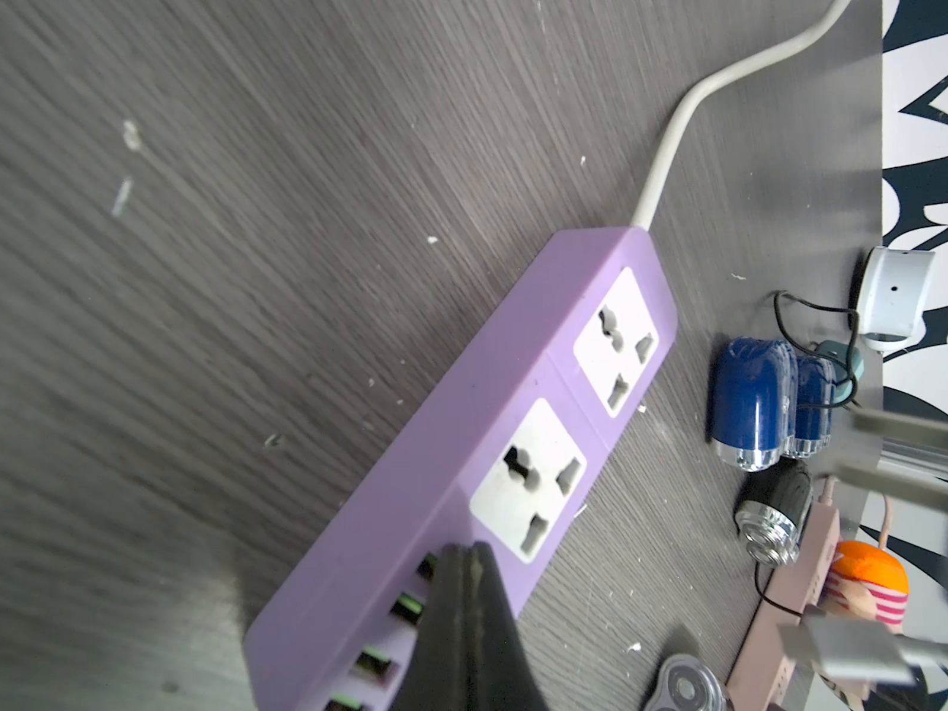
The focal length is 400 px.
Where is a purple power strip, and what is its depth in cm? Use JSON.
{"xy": [434, 444], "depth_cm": 10.2}
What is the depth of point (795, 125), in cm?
26.6
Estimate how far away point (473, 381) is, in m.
0.111
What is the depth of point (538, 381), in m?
0.100
